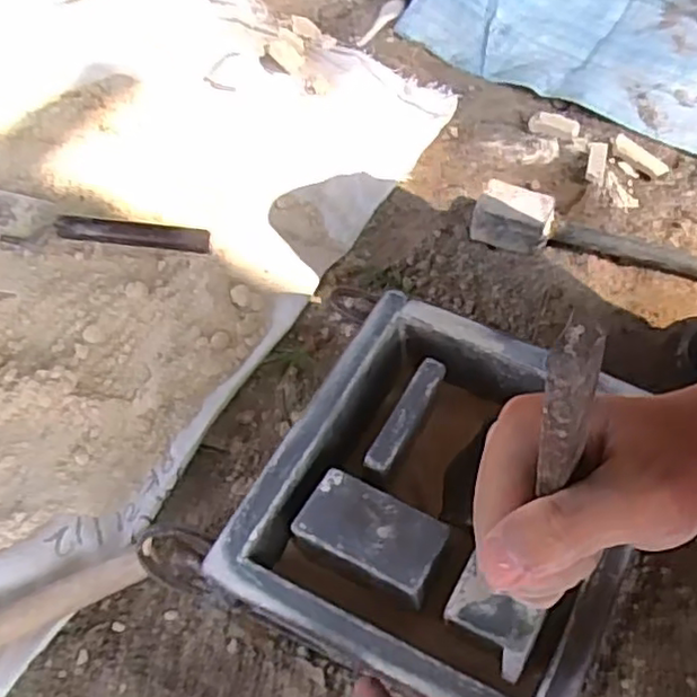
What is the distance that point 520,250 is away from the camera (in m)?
0.733

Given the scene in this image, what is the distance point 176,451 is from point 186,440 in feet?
0.039

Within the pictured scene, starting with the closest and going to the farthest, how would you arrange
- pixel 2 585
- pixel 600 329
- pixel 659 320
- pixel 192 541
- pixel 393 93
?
1. pixel 600 329
2. pixel 192 541
3. pixel 2 585
4. pixel 659 320
5. pixel 393 93

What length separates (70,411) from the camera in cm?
67.4

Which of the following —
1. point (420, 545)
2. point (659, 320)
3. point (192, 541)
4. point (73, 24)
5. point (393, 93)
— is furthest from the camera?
point (73, 24)

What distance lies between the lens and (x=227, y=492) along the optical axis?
2.078ft

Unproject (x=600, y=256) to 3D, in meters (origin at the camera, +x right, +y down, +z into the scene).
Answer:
(0.262, -0.096, 0.719)

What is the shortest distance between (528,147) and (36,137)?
525 millimetres

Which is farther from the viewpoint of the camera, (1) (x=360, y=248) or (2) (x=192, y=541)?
(1) (x=360, y=248)

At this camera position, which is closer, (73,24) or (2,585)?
(2,585)

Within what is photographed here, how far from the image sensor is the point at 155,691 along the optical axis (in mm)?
562

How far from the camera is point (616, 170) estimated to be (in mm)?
773

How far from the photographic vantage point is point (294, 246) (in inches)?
29.69

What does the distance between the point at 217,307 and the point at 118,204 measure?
0.162 metres

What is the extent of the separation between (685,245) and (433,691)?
0.526 meters

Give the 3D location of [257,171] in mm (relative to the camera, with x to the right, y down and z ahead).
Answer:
(-90, -190, 811)

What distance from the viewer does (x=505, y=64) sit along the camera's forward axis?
2.916 feet

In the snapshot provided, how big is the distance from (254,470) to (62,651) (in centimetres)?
18.4

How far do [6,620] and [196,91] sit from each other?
57.8 cm

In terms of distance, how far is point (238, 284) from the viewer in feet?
2.370

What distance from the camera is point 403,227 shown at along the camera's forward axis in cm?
77.0

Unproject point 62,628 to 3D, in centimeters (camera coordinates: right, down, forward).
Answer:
(-20.2, 20.5, 58.3)

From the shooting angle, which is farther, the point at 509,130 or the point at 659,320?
the point at 509,130
